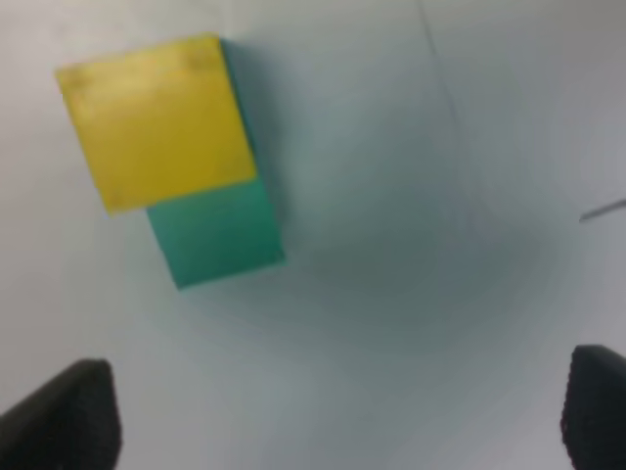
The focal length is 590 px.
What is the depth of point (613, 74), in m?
0.241
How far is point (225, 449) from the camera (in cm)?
25.5
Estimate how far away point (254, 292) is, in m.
0.239
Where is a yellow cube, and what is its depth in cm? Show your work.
Position in the image: (157, 117)
Edge pixels: (80, 143), (236, 103)
Size in pixels = sqrt((236 - 80)^2 + (143 - 103)^2) = 161 px
Actual size ≈ 4.6 cm
Distance from the camera = focal length * actual size / size in pixels = 590 * 4.6 / 161 = 16.9 cm
